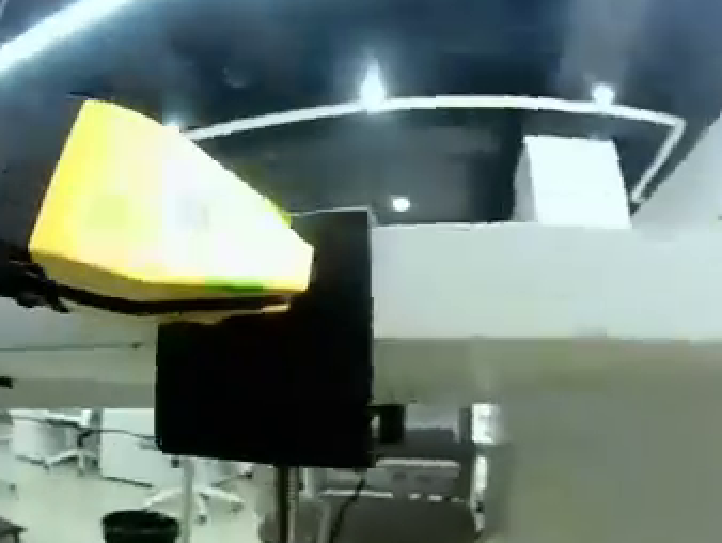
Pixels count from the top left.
Which is more close to camera, the white worktop located at [607, 270] or pixel [453, 26]? -> The white worktop located at [607, 270]
Depth-wise, pixel [152, 229] or pixel [496, 287]: which comes first? -> Pixel [152, 229]
What is the depth separation between pixel [82, 503] and pixel [569, 191], the farther of the two? Measure in mm. -> 1476 mm
Tell me the distance between the white worktop located at [607, 270] and pixel [56, 140]. Measure in mm. -> 107 mm
Tell me the distance from the viewpoint to the black C-shaped metal clamp fixture located at [270, 362]. Measure in mm. -> 89 mm
hey which is further back, pixel [56, 140] or pixel [182, 340] -> Pixel [182, 340]
The black C-shaped metal clamp fixture located at [270, 362] is how far from pixel [152, 229]? Measure in mm. -> 38 mm
Tell me the distance between pixel [569, 191] and pixel [182, 340]. Measure in mm. -> 3870 mm
